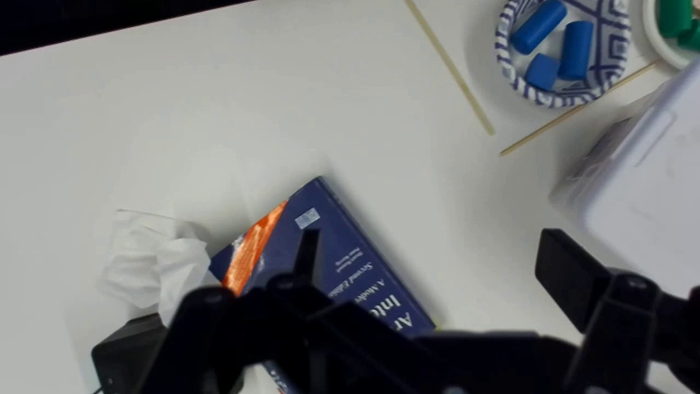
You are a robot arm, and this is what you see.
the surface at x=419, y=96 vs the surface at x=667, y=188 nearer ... surface at x=667, y=188
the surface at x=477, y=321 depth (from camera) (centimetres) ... 50
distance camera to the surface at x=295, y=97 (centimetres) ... 48
